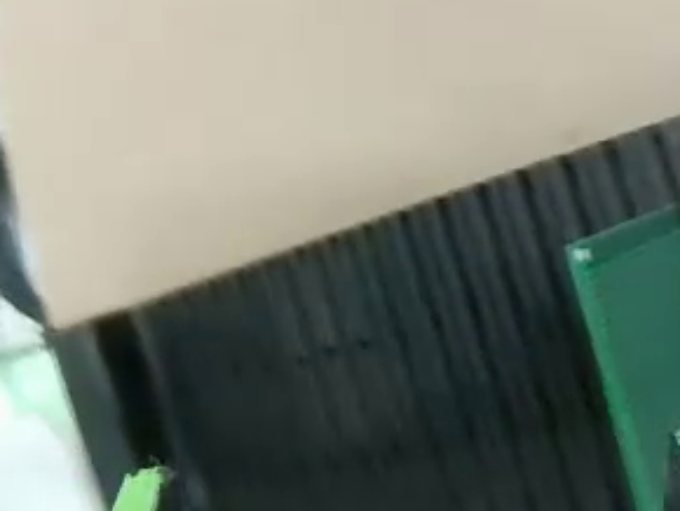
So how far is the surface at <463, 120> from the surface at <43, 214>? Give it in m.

About 0.246 metres.

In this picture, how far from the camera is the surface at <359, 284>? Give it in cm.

About 32.3 centimetres.

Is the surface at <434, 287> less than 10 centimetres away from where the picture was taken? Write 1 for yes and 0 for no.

0

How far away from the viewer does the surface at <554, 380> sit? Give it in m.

About 0.288 metres.

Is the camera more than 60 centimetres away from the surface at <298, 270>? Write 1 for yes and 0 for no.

0

